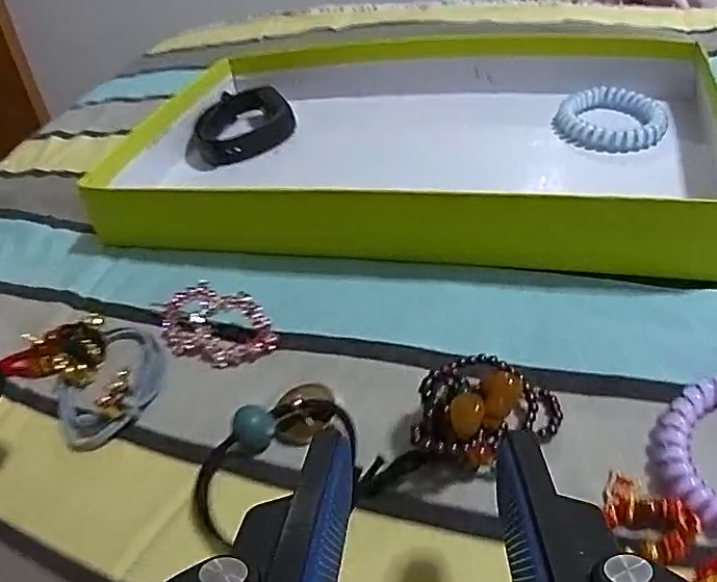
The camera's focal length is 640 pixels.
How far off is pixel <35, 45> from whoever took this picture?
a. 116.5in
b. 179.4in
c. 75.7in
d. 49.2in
d
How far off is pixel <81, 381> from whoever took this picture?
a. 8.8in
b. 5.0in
a
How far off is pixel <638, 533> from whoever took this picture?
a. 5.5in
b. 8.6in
a
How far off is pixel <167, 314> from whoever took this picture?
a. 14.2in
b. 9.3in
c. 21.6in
b
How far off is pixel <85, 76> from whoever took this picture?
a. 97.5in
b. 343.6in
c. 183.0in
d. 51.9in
d
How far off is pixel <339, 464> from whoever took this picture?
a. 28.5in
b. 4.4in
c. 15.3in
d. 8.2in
b
